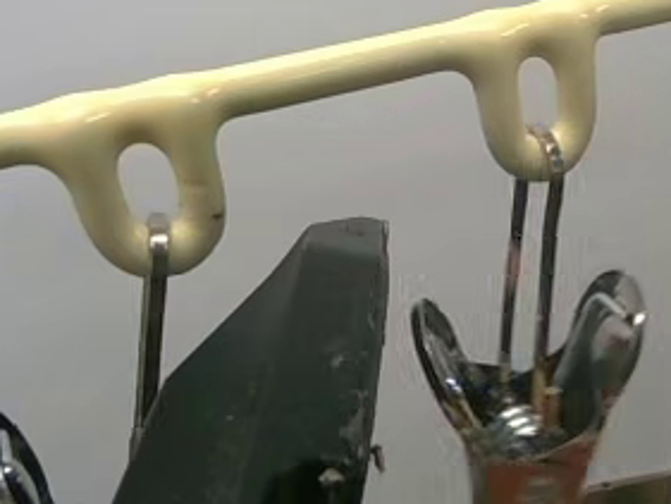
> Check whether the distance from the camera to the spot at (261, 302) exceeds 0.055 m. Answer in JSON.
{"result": true}
